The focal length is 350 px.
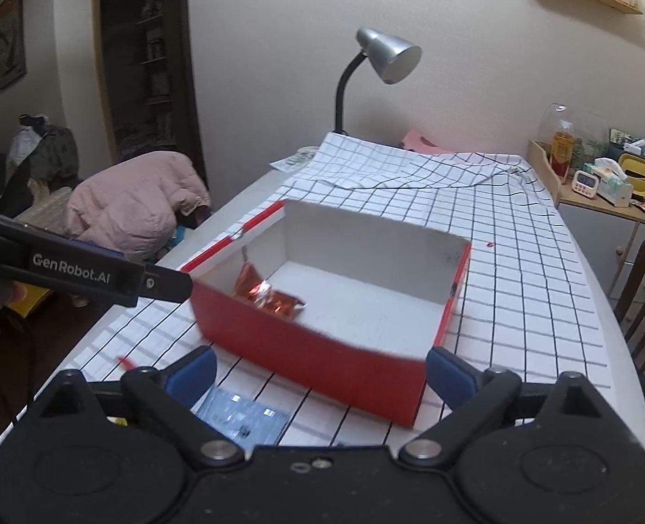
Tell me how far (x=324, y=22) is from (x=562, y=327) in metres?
1.112

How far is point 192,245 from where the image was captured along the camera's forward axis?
62.4 centimetres

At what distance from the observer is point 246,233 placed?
1.470 feet

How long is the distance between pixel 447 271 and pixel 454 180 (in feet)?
1.682

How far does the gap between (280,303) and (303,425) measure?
15.1 centimetres

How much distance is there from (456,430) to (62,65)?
2.297 m

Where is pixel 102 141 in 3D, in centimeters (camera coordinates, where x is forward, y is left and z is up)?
(181.3, 141.5, 78.6)

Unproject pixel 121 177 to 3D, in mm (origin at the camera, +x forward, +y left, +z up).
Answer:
(1033, 698, 297)

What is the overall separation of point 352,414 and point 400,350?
0.108m

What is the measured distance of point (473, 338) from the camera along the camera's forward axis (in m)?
0.409

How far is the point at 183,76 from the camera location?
2.361 m

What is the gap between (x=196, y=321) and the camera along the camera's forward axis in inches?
15.92

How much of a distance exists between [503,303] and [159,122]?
11.606 feet

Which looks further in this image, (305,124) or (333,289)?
(305,124)

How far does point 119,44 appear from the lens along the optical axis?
7.832 feet

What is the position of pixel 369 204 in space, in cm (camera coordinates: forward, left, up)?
(74.6, -10.2, 12.5)

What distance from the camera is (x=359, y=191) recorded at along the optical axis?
0.804 meters

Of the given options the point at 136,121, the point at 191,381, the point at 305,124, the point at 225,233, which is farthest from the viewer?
the point at 136,121

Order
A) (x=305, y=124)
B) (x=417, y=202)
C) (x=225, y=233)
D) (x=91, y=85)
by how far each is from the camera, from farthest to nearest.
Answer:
(x=91, y=85) > (x=305, y=124) > (x=417, y=202) > (x=225, y=233)

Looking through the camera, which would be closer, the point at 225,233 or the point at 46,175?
the point at 225,233

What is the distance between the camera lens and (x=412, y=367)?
25.6cm

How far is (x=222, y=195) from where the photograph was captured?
1458 mm

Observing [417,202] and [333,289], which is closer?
[333,289]
